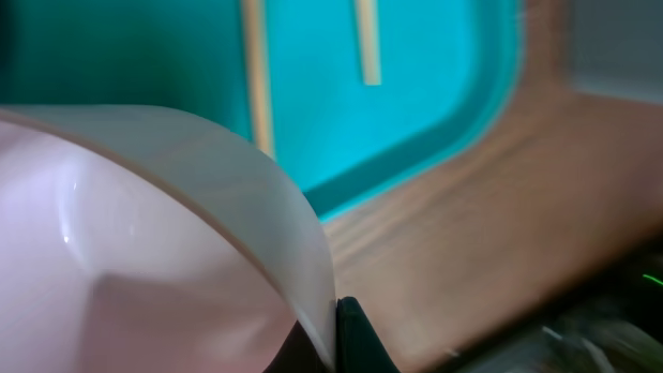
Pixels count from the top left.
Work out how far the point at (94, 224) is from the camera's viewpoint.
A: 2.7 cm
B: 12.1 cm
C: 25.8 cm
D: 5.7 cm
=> B: 12.1 cm
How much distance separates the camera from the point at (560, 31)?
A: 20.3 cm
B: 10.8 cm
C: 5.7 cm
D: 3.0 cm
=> A: 20.3 cm
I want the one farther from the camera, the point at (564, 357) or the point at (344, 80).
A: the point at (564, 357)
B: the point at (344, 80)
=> A: the point at (564, 357)
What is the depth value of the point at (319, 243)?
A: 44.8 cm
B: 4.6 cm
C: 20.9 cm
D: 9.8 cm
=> D: 9.8 cm
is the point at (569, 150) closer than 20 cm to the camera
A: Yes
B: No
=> B: No
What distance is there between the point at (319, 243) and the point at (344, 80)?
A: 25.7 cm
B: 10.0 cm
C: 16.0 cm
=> B: 10.0 cm
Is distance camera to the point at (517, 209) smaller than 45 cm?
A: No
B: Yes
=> B: Yes
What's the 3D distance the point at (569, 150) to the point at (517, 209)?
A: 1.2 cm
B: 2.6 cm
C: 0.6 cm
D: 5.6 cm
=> D: 5.6 cm
